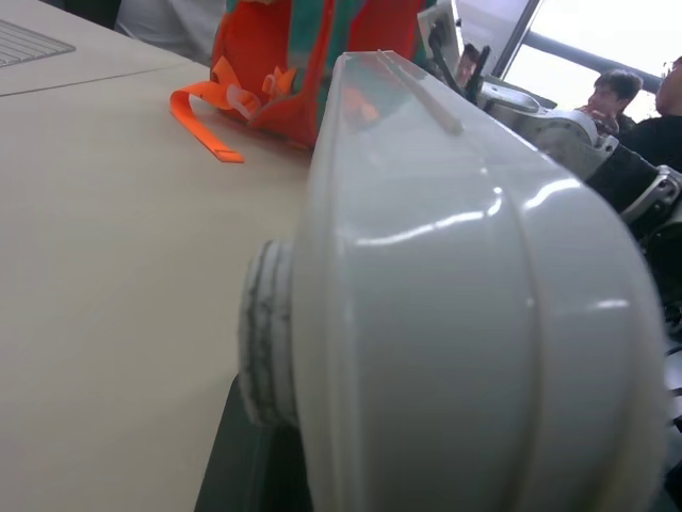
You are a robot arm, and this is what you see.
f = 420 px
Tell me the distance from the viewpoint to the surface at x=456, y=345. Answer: roughly 5.0 cm
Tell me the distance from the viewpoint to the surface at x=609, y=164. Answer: roughly 32.5 cm
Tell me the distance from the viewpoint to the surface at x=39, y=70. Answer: roughly 37.1 cm
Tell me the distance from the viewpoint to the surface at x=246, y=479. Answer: roughly 6.5 cm
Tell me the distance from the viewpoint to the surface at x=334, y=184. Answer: roughly 6.7 cm
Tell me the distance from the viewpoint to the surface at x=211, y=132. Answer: roughly 38.6 cm
